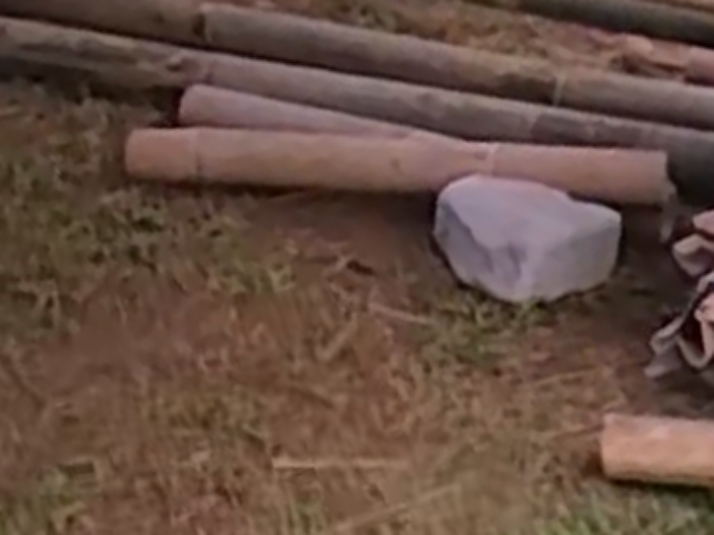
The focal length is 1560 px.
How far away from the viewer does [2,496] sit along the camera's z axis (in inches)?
55.66

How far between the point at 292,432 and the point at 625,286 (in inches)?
19.93

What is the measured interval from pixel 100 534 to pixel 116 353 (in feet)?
1.073

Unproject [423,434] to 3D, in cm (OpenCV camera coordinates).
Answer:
(6.6, 16.6, 155.3)

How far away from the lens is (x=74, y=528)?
1384 millimetres

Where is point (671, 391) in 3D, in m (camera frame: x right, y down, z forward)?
(0.327, 0.129, 1.616)

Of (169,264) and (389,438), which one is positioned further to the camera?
(169,264)

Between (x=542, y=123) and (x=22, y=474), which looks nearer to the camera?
(x=22, y=474)

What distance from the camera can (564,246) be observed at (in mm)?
1741

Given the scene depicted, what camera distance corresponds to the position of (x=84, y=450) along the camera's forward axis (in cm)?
152.6

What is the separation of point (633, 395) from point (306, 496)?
40.3 cm

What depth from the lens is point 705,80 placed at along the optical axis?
90.70 inches

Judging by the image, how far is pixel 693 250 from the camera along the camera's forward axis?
1668 mm

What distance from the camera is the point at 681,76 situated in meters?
2.329

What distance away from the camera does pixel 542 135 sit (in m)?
2.031

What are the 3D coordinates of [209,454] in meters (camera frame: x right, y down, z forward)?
(-0.140, 0.177, 1.487)

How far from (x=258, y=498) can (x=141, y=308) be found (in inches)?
14.65

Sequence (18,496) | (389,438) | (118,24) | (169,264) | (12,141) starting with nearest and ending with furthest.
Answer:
(18,496) → (389,438) → (169,264) → (12,141) → (118,24)

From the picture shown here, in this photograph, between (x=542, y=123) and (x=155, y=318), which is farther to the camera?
(x=542, y=123)

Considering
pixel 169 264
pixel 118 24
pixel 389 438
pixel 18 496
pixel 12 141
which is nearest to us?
pixel 18 496

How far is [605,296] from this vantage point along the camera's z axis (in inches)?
72.27

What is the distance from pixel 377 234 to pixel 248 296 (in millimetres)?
221

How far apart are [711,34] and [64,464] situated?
43.32 inches
